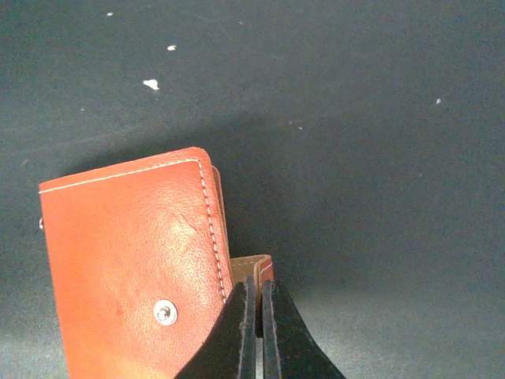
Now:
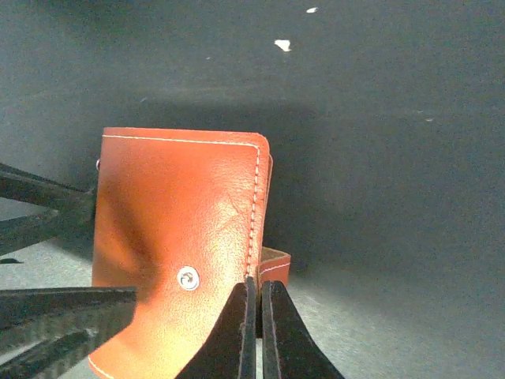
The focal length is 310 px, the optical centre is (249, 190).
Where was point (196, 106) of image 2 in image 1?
[80, 158]
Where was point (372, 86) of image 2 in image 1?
[243, 107]
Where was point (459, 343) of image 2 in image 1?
[379, 332]
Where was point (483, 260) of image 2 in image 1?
[381, 249]
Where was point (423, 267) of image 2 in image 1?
[329, 268]
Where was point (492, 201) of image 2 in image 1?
[375, 192]
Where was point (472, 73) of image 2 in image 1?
[328, 80]
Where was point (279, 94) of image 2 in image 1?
[158, 131]
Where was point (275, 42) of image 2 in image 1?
[144, 82]
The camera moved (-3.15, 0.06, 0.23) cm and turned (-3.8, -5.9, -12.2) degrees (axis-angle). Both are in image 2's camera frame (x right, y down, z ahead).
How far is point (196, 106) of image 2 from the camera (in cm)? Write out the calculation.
Match in image 1: (80, 158)
Lens distortion: small
Corrected for the turn = (80, 158) rotated by (3.8, 5.9, 12.2) degrees = (129, 109)
Disparity in x = 129 − 196 = -67 px
Pixels from centre = 129 − 249 = -120 px
Depth = (focal length × move right − pixels from centre × move ahead) ÷ disparity = (310 × (-3.15) − (-120) × 0.23) ÷ (-67) = (-976.5 − (-27.6)) ÷ (-67) = -948.9 ÷ (-67) = 14.2 cm
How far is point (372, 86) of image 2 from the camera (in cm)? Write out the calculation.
Match in image 1: (243, 107)
Lens distortion: small
Corrected for the turn = (243, 107) rotated by (3.8, 5.9, 12.2) degrees = (295, 88)
Disparity in x = 295 − 372 = -77 px
Pixels from centre = 295 − 249 = 46 px
Depth = (focal length × move right − pixels from centre × move ahead) ÷ disparity = (310 × (-3.15) − 46 × 0.23) ÷ (-77) = (-976.5 − 10.58) ÷ (-77) = -987.08 ÷ (-77) = 12.8 cm
